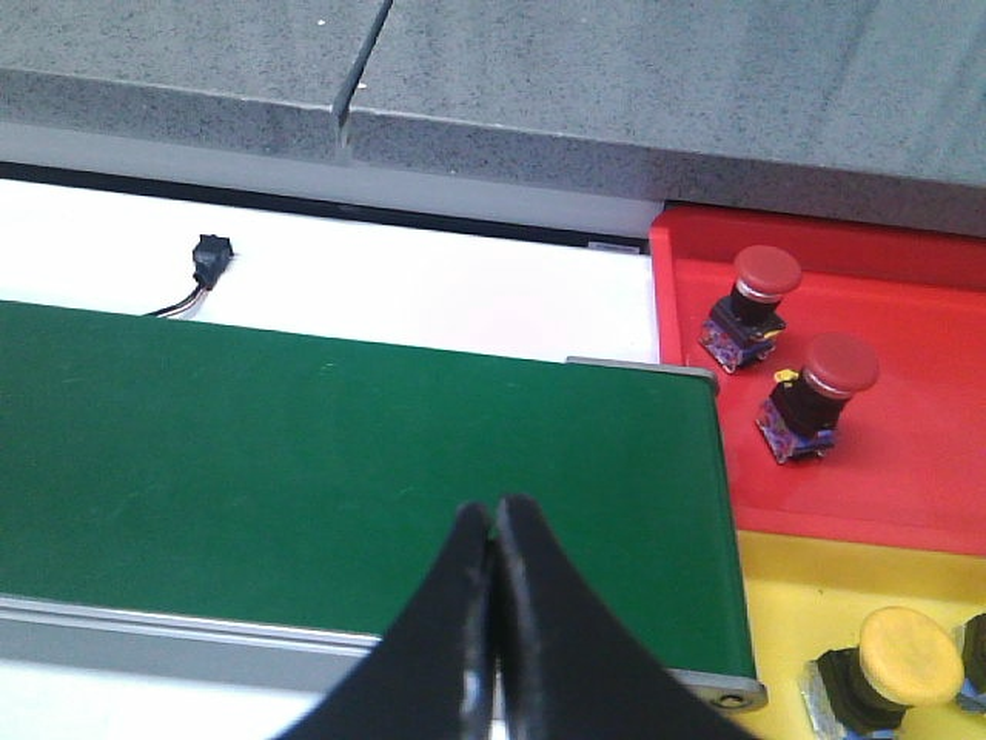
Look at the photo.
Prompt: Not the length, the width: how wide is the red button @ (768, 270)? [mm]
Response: I'd put it at 36 mm.

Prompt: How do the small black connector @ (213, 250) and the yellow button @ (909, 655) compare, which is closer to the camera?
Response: Pretty sure it's the yellow button.

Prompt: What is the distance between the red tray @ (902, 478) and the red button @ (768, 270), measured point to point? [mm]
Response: ~141 mm

